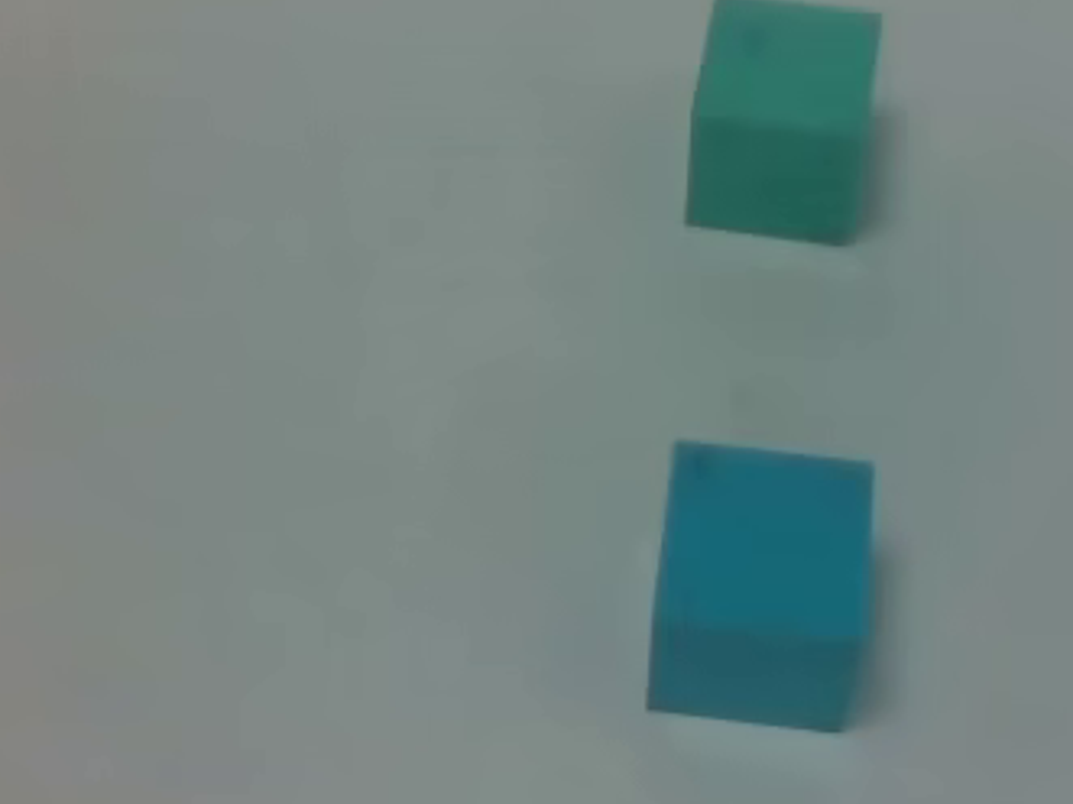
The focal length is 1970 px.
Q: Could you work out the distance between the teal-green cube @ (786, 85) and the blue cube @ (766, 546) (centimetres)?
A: 13.2 cm
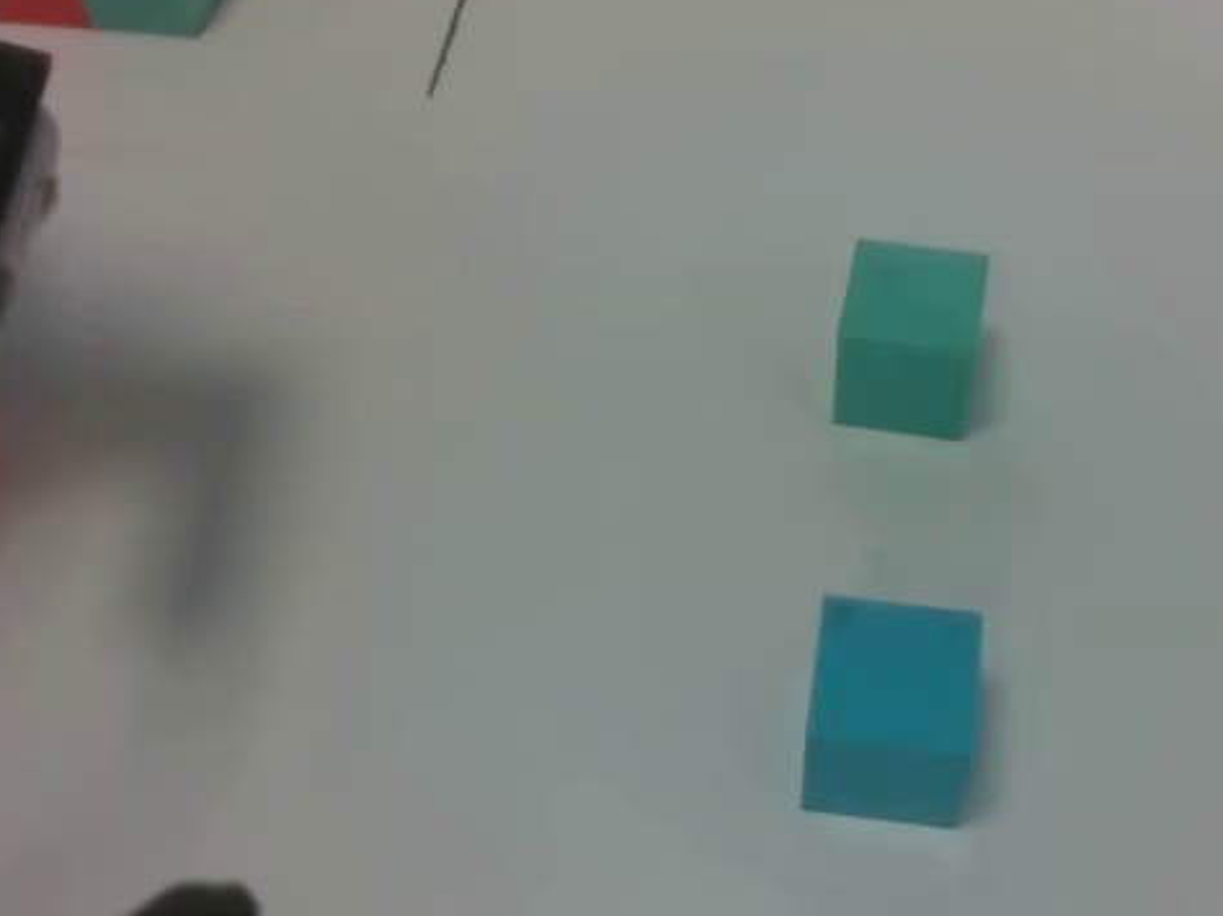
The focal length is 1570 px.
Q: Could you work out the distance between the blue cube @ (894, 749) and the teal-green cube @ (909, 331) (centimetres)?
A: 14.2 cm
